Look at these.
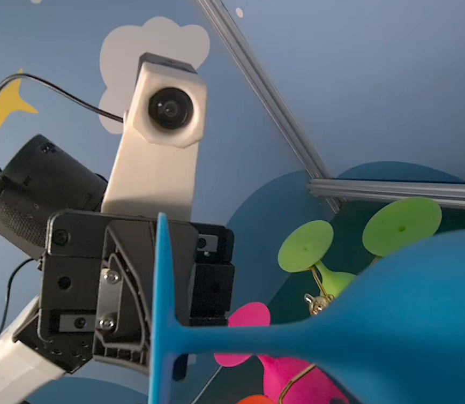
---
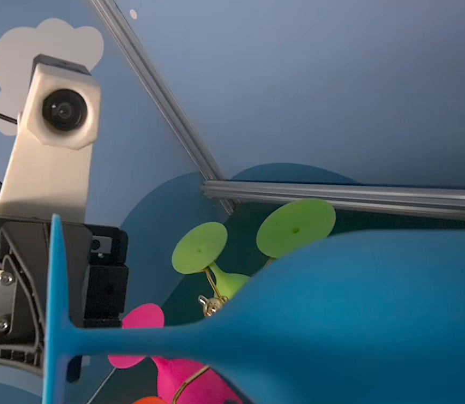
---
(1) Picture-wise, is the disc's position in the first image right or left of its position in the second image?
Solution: right
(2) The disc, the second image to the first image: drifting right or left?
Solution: right
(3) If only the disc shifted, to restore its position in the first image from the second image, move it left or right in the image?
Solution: right
